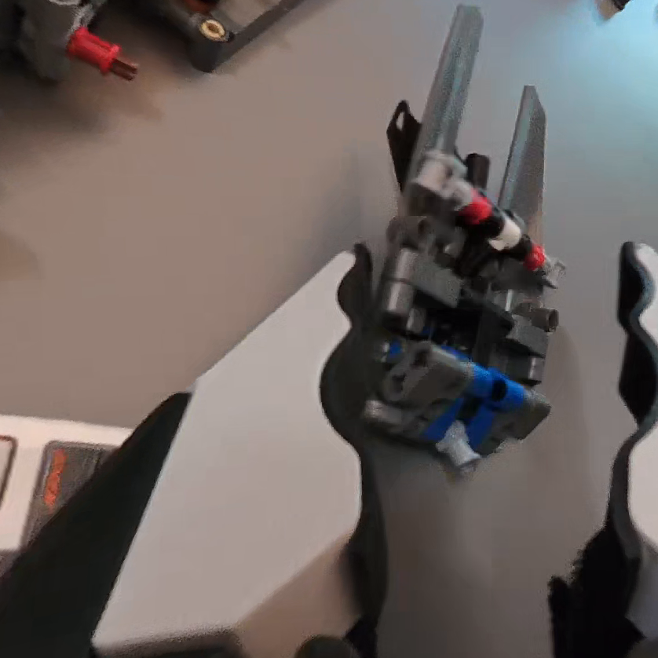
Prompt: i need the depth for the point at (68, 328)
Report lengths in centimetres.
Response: 14.7

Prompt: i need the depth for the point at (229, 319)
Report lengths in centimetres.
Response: 16.0

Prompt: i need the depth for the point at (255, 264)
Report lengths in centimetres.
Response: 16.7

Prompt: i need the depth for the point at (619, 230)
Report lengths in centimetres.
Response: 23.2

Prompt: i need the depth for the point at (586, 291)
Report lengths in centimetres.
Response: 21.4

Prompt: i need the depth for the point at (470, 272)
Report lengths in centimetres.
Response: 14.2

